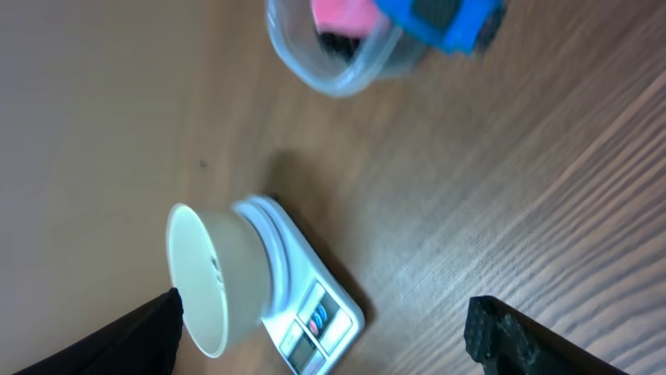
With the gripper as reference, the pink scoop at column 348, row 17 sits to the right.
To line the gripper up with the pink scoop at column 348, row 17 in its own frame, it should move 1.0 centimetres right and 8.0 centimetres up.
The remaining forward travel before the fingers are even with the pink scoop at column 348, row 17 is 16.4 centimetres.
